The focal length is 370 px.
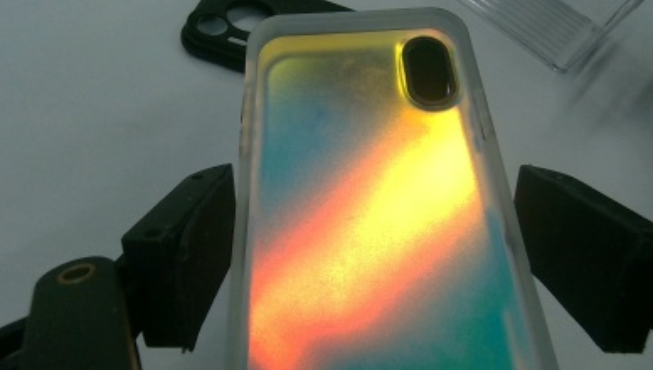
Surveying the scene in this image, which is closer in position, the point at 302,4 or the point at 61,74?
the point at 61,74

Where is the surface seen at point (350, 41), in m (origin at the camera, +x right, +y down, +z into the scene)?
(0.008, -0.044, 0.111)

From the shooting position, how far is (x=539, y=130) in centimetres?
24.4

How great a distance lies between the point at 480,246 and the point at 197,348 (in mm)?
122

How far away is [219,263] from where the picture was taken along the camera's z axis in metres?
0.085

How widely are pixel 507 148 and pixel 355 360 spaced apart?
0.201 meters

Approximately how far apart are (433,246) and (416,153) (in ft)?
0.078

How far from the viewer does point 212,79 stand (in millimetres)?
211

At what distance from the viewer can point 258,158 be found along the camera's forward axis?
0.094 metres

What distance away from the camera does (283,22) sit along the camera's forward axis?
116 mm

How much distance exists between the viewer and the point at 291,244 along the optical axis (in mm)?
84

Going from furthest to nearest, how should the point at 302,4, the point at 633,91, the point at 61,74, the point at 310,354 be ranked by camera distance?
the point at 633,91 → the point at 302,4 → the point at 61,74 → the point at 310,354

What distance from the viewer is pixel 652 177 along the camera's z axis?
0.245 m

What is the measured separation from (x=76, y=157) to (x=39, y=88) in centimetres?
4.7

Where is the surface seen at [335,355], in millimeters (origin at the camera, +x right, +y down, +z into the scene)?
(2, 35, 74)

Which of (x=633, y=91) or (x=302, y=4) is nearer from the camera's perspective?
(x=302, y=4)

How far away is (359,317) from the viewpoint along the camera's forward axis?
77 millimetres

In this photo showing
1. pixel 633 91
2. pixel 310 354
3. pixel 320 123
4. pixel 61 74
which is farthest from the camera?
pixel 633 91

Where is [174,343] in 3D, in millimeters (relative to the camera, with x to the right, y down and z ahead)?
(-30, 32, 73)

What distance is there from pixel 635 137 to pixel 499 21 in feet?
0.443

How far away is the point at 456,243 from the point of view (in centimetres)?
8.3

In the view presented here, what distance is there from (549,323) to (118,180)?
0.736 ft

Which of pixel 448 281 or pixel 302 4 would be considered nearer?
pixel 448 281
